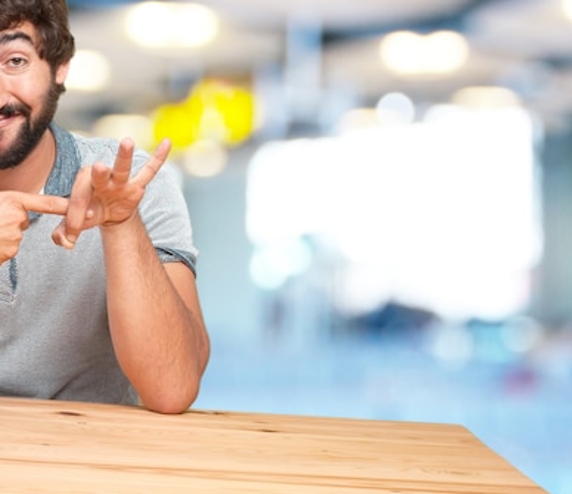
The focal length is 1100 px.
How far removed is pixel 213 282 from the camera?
6146 mm

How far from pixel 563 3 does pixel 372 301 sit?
1.95 metres

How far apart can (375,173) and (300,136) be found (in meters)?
0.48

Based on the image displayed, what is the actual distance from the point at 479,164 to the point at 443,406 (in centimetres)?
142

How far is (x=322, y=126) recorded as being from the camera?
6359 millimetres

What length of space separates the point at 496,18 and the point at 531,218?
46.8 inches

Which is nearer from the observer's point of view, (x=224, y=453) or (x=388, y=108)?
(x=224, y=453)

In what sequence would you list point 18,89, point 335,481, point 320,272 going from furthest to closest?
point 320,272 → point 18,89 → point 335,481

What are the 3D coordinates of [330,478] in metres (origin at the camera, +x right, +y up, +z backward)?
(0.04, -0.22, -1.06)

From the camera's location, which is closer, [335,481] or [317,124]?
[335,481]

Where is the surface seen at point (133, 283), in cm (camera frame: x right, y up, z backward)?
(-19, -5, -137)

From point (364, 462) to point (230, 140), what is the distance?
5167 mm

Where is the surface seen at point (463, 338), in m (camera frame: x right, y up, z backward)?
(1.02, -0.53, -6.41)

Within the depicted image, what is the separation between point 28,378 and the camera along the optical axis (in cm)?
150

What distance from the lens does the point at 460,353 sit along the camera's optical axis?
6427mm

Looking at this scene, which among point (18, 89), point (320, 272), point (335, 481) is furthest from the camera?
point (320, 272)

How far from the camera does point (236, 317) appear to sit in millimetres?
6228

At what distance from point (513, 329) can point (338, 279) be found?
44.0 inches

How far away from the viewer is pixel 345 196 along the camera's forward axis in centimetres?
626

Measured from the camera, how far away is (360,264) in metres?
6.30

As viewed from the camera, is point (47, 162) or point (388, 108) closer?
point (47, 162)

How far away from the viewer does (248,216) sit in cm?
613

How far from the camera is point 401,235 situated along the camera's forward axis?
6.31 metres
